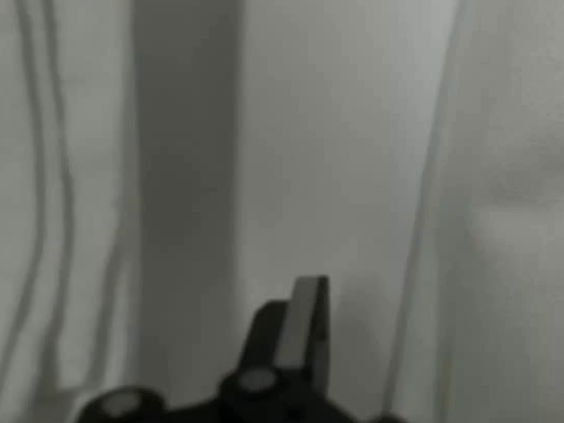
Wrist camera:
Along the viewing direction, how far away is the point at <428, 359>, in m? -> 0.185 meters
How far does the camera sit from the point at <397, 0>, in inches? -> 7.0 inches
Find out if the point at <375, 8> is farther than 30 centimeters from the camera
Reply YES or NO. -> NO
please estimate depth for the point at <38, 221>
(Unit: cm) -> 12.9 centimeters
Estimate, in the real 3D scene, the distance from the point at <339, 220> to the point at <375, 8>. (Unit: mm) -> 51 millimeters
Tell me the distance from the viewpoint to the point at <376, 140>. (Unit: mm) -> 181 millimeters
